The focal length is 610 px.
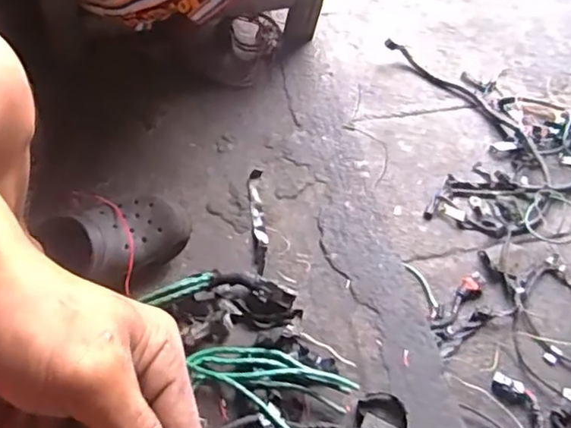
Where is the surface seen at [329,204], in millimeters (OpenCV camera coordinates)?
(63, -17, 934)

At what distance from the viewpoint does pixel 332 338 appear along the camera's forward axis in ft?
2.751

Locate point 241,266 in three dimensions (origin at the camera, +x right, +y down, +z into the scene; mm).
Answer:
(-64, 72, 860)

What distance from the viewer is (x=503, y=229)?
4.600ft

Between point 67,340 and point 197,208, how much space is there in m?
0.699

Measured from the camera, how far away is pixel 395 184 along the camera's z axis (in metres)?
1.472

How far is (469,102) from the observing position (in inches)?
64.79

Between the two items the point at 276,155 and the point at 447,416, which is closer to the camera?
the point at 447,416

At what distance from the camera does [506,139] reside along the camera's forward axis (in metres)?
1.560

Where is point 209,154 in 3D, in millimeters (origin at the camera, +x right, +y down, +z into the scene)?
(-122, -94, 941)

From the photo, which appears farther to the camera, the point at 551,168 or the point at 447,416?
the point at 551,168

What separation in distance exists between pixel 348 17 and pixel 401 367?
4.140 feet

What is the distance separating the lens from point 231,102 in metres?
0.996

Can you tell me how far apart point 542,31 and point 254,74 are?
1207 mm

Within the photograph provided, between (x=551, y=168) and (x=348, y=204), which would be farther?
(x=551, y=168)

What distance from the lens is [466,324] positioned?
4.158ft

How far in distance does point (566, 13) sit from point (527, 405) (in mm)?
1283

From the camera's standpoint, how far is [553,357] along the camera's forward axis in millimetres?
1252

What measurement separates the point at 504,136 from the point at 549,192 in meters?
0.188

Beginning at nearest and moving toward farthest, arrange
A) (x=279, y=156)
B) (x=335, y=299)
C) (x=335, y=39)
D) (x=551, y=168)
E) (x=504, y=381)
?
(x=335, y=299)
(x=279, y=156)
(x=504, y=381)
(x=551, y=168)
(x=335, y=39)

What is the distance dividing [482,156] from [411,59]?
360 mm

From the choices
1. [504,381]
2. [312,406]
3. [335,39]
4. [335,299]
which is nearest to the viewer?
[312,406]

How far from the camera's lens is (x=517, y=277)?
1.342m
